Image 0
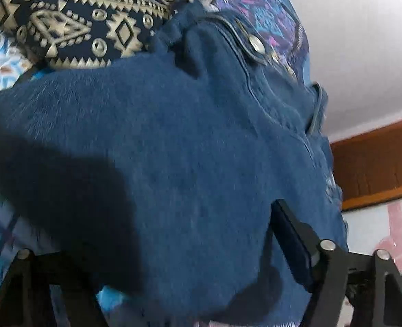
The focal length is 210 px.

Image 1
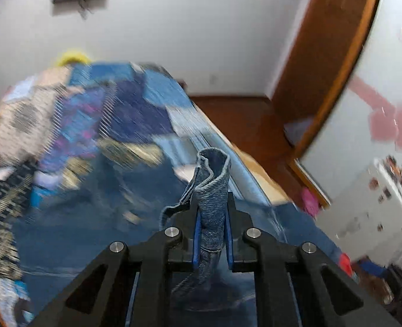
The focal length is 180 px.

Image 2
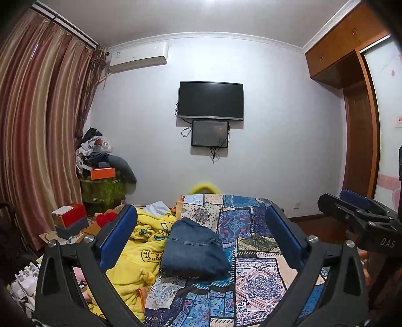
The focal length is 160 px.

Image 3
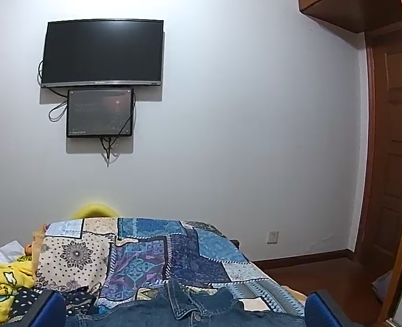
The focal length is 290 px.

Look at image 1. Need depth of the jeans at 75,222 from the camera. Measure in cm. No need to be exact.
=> Roughly 22 centimeters.
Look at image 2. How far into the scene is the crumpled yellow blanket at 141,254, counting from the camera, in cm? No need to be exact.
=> Roughly 49 centimeters.
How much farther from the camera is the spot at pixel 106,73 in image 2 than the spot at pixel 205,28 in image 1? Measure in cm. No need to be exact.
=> 50 centimeters.
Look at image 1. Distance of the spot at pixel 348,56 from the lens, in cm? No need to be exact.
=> Roughly 65 centimeters.
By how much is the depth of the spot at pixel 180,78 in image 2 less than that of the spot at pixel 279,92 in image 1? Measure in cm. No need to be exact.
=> 26 centimeters.
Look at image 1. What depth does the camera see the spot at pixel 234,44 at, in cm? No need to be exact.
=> Roughly 141 centimeters.
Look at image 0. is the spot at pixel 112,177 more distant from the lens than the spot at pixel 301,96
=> No.
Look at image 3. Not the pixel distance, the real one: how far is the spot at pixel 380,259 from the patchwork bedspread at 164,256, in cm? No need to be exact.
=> Roughly 200 centimeters.
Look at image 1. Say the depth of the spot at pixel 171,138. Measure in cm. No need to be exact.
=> Roughly 49 centimeters.
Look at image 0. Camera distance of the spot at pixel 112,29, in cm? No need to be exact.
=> Roughly 12 centimeters.
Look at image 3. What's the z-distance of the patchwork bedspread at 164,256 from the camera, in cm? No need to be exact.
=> Roughly 86 centimeters.
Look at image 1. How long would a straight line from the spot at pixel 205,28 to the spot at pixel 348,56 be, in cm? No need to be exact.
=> Roughly 111 centimeters.
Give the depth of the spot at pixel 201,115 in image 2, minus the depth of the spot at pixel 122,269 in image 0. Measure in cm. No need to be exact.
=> 155 centimeters.
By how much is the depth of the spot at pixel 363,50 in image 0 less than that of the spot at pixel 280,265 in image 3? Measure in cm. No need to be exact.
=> 105 centimeters.
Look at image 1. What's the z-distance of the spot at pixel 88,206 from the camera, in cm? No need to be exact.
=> Roughly 24 centimeters.
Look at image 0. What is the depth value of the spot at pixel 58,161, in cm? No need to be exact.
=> Roughly 7 centimeters.
